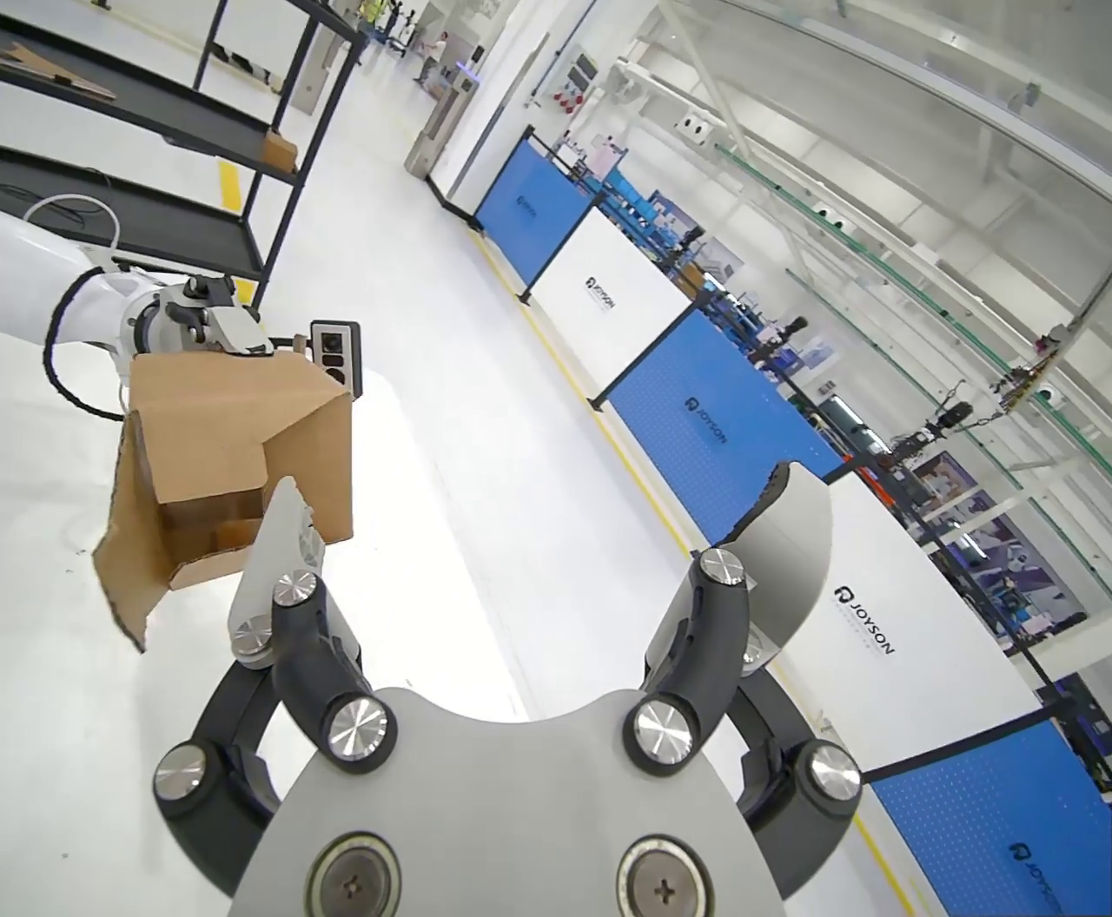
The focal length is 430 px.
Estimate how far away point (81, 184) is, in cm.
117.3
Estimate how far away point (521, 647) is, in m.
1.444
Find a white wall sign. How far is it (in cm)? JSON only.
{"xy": [608, 300], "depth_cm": 305.4}
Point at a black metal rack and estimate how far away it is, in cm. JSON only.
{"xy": [168, 227], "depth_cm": 128.8}
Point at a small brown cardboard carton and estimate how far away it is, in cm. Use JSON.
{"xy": [214, 428], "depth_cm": 16.0}
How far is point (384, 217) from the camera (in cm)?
300.3
